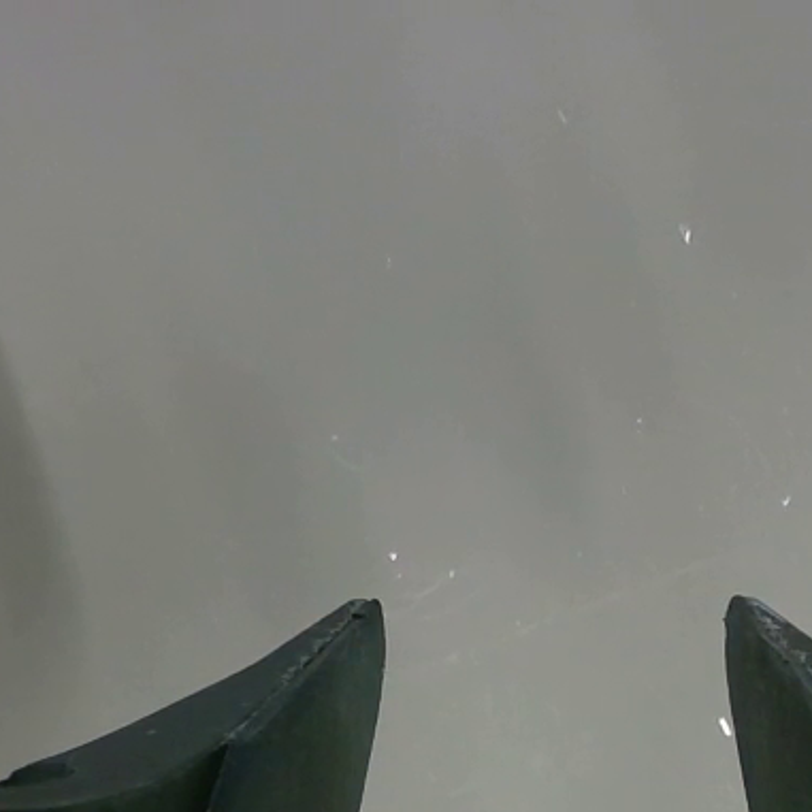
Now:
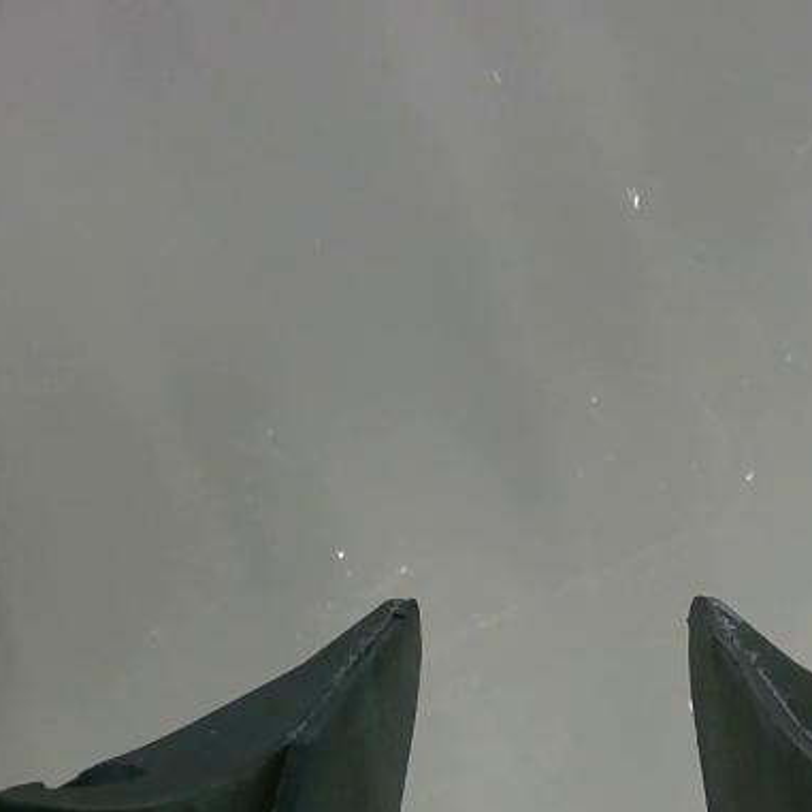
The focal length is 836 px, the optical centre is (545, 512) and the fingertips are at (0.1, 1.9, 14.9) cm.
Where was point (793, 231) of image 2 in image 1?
out of view
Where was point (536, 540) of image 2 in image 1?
[574, 553]
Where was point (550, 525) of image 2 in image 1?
[589, 539]
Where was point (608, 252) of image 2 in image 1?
[654, 284]
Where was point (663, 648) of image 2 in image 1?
[697, 664]
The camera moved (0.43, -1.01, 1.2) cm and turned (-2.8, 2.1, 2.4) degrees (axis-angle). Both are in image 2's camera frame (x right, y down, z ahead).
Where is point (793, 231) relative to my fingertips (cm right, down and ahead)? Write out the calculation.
Match in image 1: out of view, so can't triangulate
Estimated depth ≈ 29.8 cm
Right of the camera = (x - centre x) × depth / focal length = (793 - 545) × 29.8 / 836 = 8.8 cm
Down from the camera = (y - centre y) × depth / focal length = (231 - 512) × 29.8 / 836 = -10.0 cm
From the fingertips = (right, down, depth) - fingertips = (8.8, -10.0, 29.8) - (0.1, 1.9, 14.9) = (8.7, -11.9, 14.9) cm
Would closing now pinch that exact spot? no
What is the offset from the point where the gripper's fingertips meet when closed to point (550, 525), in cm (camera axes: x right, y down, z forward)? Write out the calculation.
Match in image 1: (589, 539)
Lens distortion: small
Without the rotation = (589, 539) rotated by (2.8, -2.1, -2.4) degrees = (559, 497)
Disparity in y = 497 - 525 = -28 px
Pixels from centre = 497 - 512 = -15 px
Depth = (focal length × move down - pixels from centre × move ahead) / disparity = (836 × (-1.01) - (-15) × 1.2) / (-28) = (-844.36 - (-18)) / (-28) = -826.36 / (-28) = 29.5 cm
Right of the camera = (x - centre x) × depth / focal length = (550 - 545) × 29.5 / 836 = 0.2 cm
Down from the camera = (y - centre y) × depth / focal length = (525 - 512) × 29.5 / 836 = 0.5 cm
From the fingertips = (right, down, depth) - fingertips = (0.2, 0.5, 29.5) - (0.1, 1.9, 14.9) = (0.1, -1.4, 14.6) cm
Would closing now pinch that exact spot? no
